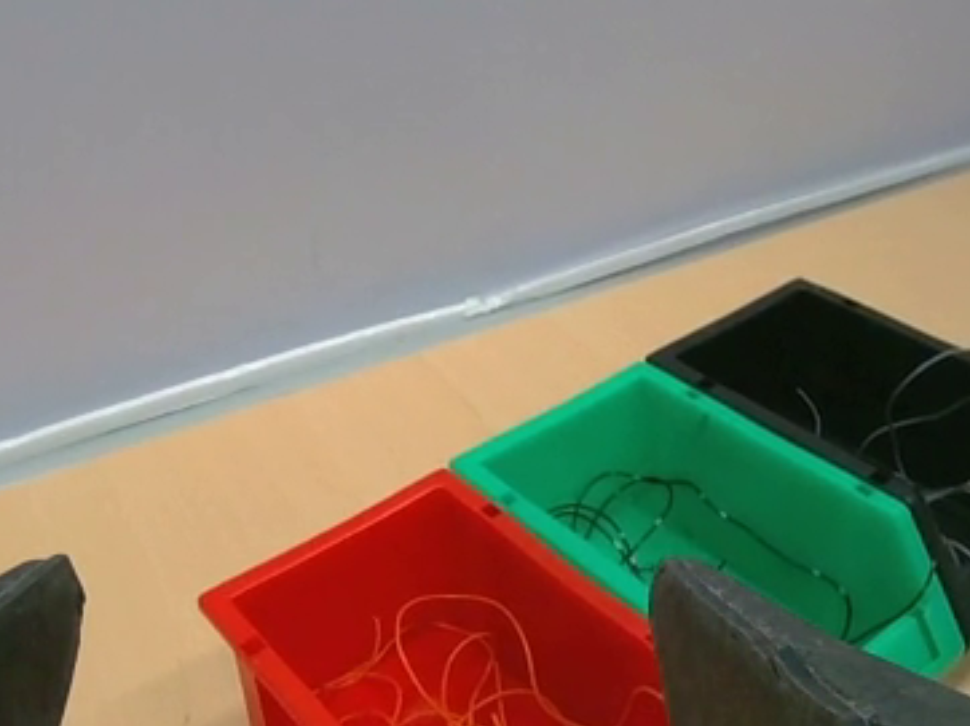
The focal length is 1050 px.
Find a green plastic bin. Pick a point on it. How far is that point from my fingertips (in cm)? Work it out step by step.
Where the fingertips would meet: pixel (362, 576), depth ≈ 14.9 cm
Green plastic bin: pixel (751, 502), depth ≈ 46.2 cm
Ahead = object depth - fingertip depth = 46.2 - 14.9 = 31.3 cm
Right of the fingertips ≈ 15.9 cm
Down from the fingertips ≈ 0.1 cm
Total distance = √(ahead² + right² + down²) = √(31.3² + 15.9² + 0.1²) = 35.1 cm
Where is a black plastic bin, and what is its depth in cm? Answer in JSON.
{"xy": [805, 360], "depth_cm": 54.9}
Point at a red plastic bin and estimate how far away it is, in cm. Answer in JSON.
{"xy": [298, 614], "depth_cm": 41.7}
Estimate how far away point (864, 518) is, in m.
0.417
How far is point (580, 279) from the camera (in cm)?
72.6
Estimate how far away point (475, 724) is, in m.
0.422
